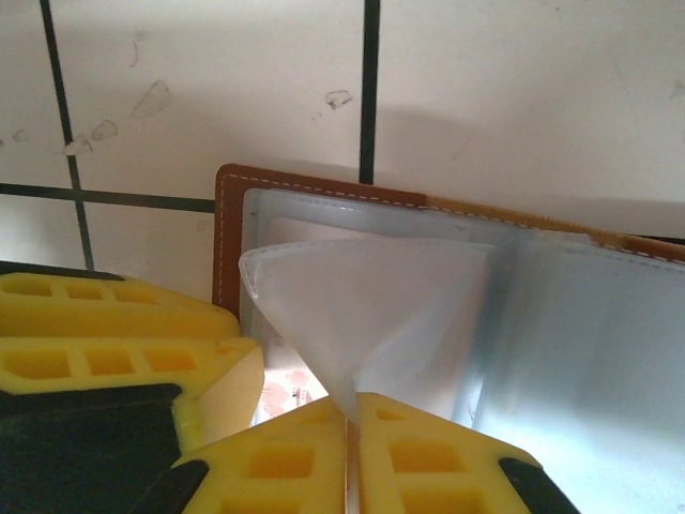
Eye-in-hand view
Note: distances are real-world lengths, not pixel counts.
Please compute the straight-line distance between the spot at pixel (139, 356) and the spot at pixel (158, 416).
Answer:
I get 0.017 m.
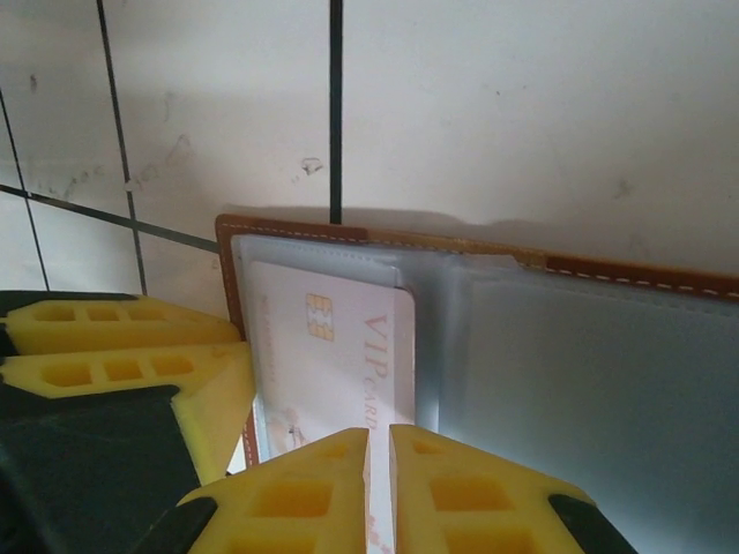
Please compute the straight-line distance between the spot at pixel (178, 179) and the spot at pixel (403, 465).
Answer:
I get 0.124 m.
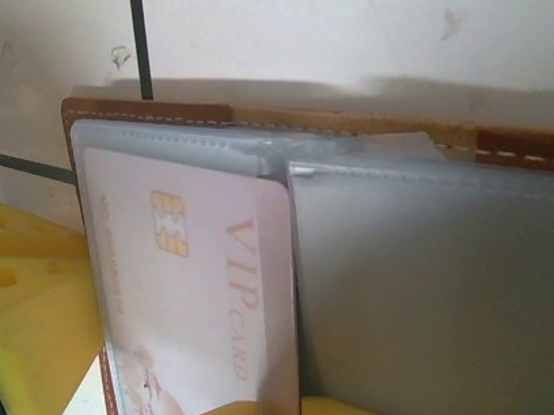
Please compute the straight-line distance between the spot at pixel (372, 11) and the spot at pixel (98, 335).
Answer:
I get 0.092 m.
